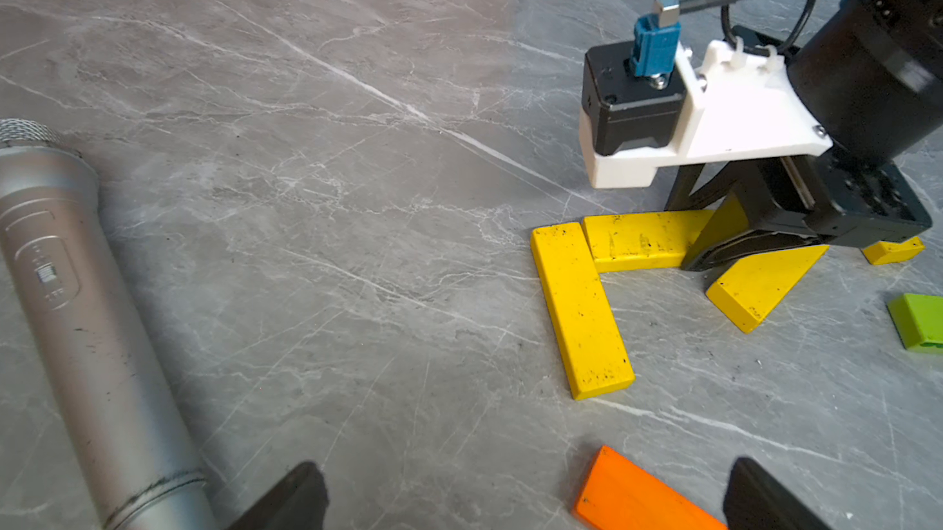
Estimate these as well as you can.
What's the distance to the orange bar at column 652, row 527 from the camera position? In meters, please. Just the number.
0.177
sideways move needed to align with the microphone at column 76, row 326? In meters, please. Just the number. Use signs: + is left.
0.187
The gripper should point straight at the orange bar at column 652, row 527. How far must it move in each in-plane direction? In meters, please. Just the number. Count left and down as positive.
(-0.050, 0.092)
Would the hand remain short of the microphone at column 76, row 326 following a 0.04 m forward move along its axis? (Y/N)
Y
